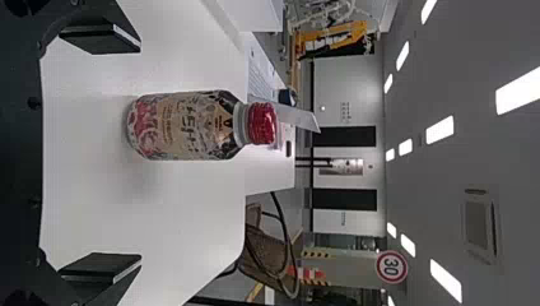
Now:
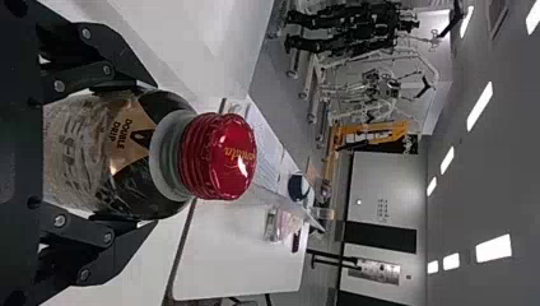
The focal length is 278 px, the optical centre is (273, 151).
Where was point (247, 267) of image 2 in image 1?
[263, 171]
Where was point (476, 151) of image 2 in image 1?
[429, 43]
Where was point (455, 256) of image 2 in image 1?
[408, 142]
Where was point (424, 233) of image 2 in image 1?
[382, 127]
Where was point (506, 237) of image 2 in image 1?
[450, 118]
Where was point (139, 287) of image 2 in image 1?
[235, 181]
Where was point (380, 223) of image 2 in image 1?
[343, 125]
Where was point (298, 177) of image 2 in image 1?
[286, 92]
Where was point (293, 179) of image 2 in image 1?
[282, 93]
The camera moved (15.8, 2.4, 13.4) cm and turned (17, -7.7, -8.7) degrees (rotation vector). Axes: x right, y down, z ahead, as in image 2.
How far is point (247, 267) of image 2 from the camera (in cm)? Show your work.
In image 1: (263, 171)
Lens distortion: small
With the camera's turn undone = (263, 171) rotated by (-17, 7.7, 8.7) degrees = (291, 259)
Shift in x = 291 − 247 = 44 px
Pixels from centre = 291 − 273 = 18 px
Depth = (focal length × move right − pixels from centre × move ahead) / shift = (278 × 15.8 − 18 × 13.4) / 44 = (4392.4 − 241.2) / 44 = 4151.2 / 44 = 94.3 cm
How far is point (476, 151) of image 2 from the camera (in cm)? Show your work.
In image 1: (429, 43)
Lens distortion: small
With the camera's turn undone = (429, 43) rotated by (-17, 7.7, 8.7) degrees = (481, 153)
Shift in x = 481 − 476 = 5 px, too small to triangulate
Depth ≈ 476.7 cm
